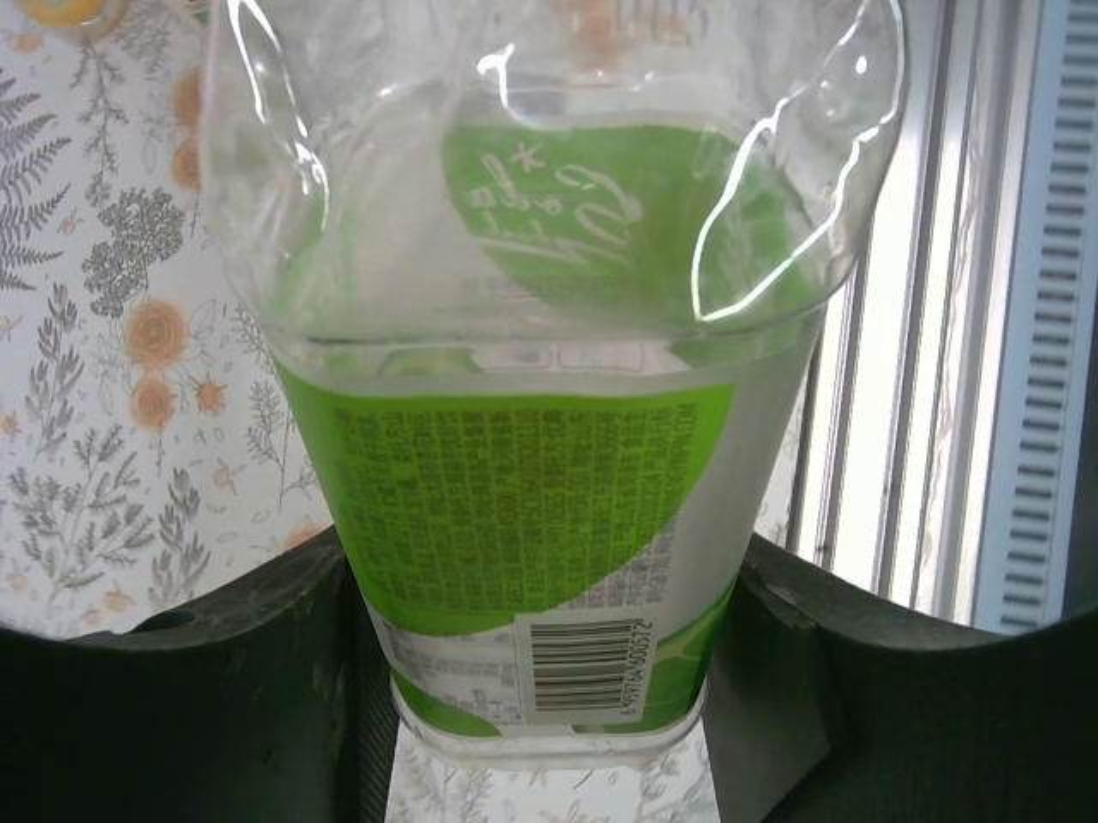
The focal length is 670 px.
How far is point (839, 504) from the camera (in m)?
0.348
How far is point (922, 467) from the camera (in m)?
0.343
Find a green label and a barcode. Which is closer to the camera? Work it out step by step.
Green label: pixel (482, 510), depth ≈ 6.8 cm
Barcode: pixel (589, 669), depth ≈ 9.0 cm
Compare the depths: 6.8 < 9.0
Closer to the camera: green label
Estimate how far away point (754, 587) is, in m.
0.089
